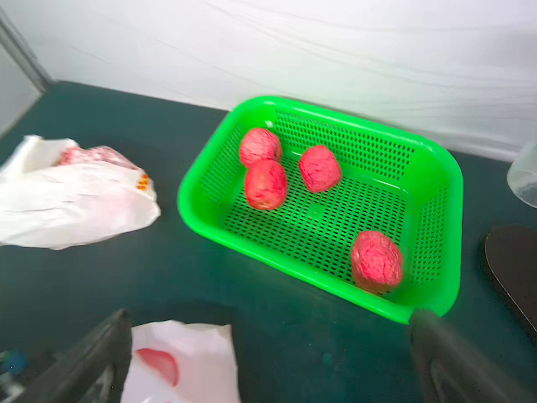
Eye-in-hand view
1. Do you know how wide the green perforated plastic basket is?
378 millimetres.
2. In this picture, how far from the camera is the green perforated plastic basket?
425 millimetres.
